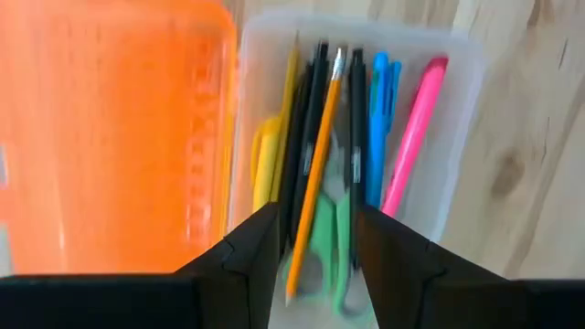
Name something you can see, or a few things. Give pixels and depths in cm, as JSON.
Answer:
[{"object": "pink pen", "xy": [412, 137], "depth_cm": 18.3}]

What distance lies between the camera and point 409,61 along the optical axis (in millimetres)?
189

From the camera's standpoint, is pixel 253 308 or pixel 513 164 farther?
pixel 513 164

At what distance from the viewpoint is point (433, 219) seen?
218 mm

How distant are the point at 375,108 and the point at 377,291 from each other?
12.6 cm

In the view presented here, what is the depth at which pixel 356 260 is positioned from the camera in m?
0.198

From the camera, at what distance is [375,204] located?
19.7 centimetres

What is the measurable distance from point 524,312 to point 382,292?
0.152 ft

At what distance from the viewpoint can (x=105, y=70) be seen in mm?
195

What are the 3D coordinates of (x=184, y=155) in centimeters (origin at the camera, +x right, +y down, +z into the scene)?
(-7.9, -0.8, 21.2)

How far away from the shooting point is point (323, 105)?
0.624 ft

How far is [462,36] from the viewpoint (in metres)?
0.184

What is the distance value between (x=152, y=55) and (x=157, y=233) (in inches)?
5.13

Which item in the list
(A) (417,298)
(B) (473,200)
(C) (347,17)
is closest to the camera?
(A) (417,298)

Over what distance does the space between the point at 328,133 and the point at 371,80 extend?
0.043 meters

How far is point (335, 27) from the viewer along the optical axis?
185 millimetres

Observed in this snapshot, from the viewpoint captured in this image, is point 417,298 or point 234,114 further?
point 234,114

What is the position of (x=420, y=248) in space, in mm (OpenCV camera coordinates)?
(30, 19, 71)
